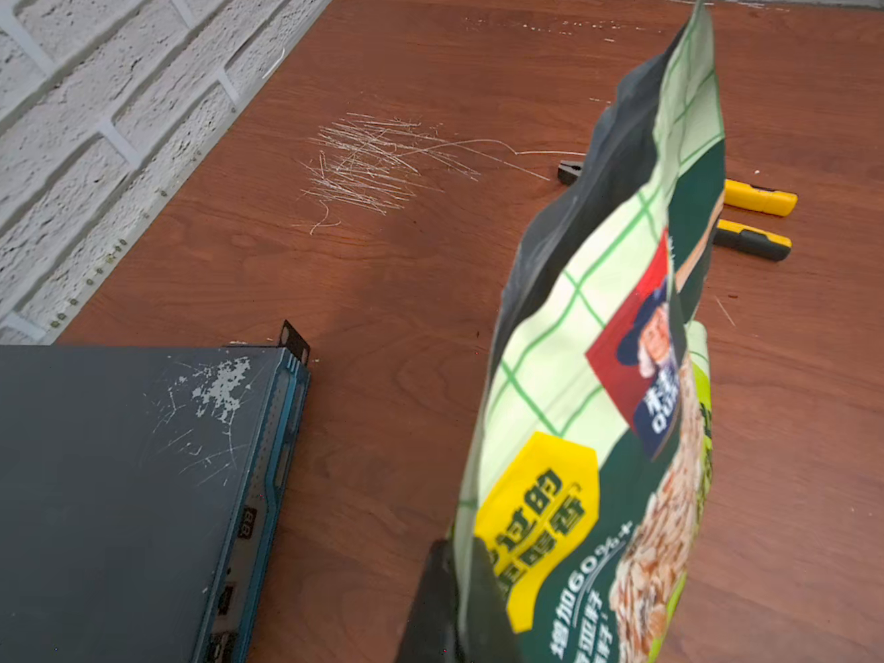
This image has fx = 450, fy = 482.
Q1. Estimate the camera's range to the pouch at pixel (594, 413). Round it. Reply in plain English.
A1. Estimated at 10 cm.

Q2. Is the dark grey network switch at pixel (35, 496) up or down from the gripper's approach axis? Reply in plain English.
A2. In the end effector's frame, the vertical direction toward the dark grey network switch at pixel (35, 496) is down.

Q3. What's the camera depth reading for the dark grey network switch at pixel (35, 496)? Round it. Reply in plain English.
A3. Around 27 cm.

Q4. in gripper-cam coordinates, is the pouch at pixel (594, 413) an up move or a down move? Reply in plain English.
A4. Head up to aim at the pouch at pixel (594, 413).

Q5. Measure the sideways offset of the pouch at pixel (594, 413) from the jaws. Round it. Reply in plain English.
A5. 3 cm right, approximately.

